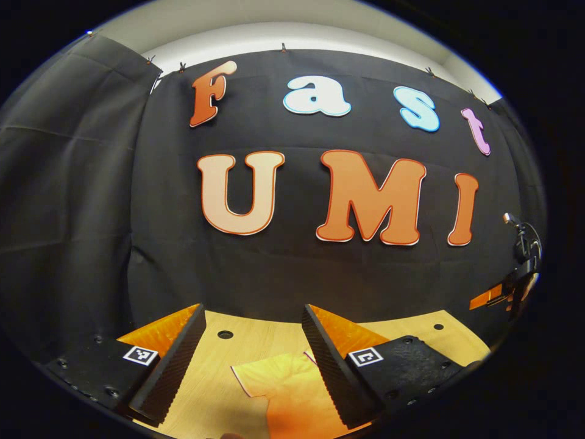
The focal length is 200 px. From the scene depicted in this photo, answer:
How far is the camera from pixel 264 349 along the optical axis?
47.0 cm

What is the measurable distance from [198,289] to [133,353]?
74.2cm

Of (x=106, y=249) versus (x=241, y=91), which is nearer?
(x=106, y=249)

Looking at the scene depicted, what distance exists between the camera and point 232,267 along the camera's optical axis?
643 millimetres

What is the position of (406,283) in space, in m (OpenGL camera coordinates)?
(0.409, -0.241, -0.566)

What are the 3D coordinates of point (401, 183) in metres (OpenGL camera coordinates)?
(0.340, 0.122, -0.522)

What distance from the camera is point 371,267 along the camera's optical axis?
0.576m

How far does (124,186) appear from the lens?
0.535 meters

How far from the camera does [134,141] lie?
0.559 meters

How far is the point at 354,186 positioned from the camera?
54.9 cm

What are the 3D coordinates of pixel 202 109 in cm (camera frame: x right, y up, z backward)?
(-33.3, 50.8, -60.1)

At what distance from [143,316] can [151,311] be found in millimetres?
50

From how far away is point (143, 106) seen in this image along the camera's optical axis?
1.808ft

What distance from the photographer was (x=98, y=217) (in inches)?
16.77

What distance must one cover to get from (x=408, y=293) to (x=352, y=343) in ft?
2.171

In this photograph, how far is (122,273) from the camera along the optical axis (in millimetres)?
512

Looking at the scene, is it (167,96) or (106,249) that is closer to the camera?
(106,249)

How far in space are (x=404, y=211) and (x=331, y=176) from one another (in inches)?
10.12

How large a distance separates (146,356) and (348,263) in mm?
595

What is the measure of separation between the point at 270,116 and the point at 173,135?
410mm
